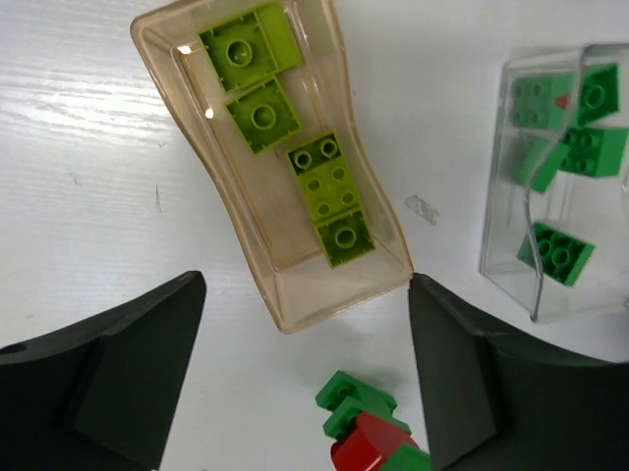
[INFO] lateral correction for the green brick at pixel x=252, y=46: Left: 2.6 cm
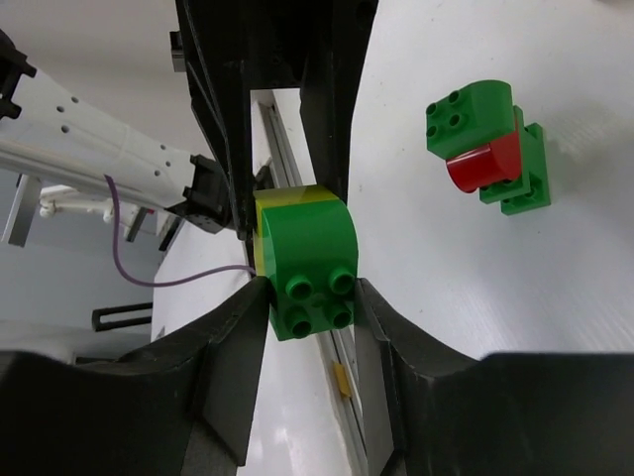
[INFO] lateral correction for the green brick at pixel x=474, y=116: Right: 9.0 cm
